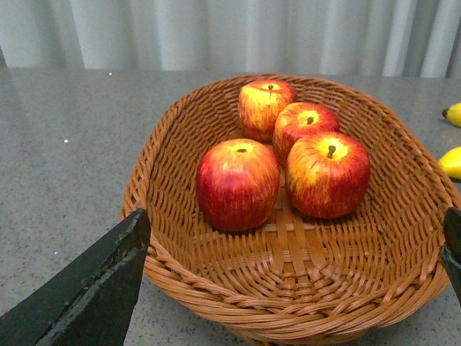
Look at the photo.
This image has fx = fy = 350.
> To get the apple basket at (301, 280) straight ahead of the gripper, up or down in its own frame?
Down
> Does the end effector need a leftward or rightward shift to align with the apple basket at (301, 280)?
Right
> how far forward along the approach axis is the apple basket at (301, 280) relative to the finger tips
~8.8 centimetres
